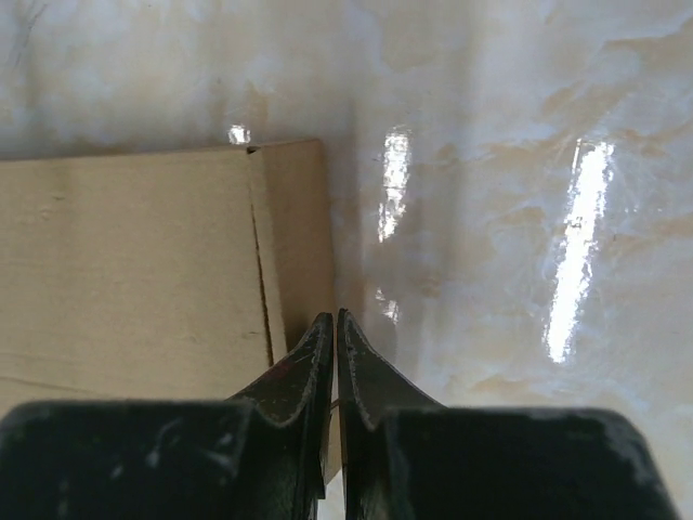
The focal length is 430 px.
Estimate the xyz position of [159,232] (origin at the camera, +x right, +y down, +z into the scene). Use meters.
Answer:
(-0.059, -0.010, 0.134)

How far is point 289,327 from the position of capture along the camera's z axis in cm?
13.7

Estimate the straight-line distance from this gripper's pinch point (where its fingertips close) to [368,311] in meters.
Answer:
0.034

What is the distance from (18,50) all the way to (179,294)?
6.05 inches

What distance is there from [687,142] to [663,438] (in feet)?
0.358

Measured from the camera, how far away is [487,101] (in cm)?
14.4

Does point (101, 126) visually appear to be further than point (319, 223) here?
Yes

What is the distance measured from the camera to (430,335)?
0.175 metres

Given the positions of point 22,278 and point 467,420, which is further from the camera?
point 22,278

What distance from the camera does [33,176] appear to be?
5.65 inches

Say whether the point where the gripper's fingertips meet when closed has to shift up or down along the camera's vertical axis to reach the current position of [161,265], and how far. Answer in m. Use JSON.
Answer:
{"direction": "up", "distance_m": 0.019}

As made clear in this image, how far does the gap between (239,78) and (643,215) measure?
0.507 feet

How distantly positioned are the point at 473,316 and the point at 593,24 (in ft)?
0.345

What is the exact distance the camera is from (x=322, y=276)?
163 mm

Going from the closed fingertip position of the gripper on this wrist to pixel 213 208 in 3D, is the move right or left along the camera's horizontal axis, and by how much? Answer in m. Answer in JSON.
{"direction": "left", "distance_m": 0.036}

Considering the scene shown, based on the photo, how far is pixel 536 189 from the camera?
147 mm

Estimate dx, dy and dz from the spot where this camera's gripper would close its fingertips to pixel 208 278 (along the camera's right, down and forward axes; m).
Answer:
(-0.040, -0.015, -0.015)

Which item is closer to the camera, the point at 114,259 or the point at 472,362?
the point at 114,259

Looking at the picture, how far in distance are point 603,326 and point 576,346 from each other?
0.47 inches

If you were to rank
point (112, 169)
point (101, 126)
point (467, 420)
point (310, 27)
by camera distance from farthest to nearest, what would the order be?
point (101, 126)
point (310, 27)
point (112, 169)
point (467, 420)

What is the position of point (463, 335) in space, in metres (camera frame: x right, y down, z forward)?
(0.047, 0.029, 0.171)

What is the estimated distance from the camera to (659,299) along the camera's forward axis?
14.6 centimetres

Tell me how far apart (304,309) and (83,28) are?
0.511 feet

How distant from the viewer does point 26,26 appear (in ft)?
0.616

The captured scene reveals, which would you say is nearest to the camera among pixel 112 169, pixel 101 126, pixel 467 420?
pixel 467 420

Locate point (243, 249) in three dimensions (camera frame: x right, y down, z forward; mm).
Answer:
(-31, -4, 127)

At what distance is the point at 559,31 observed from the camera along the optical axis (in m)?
0.132
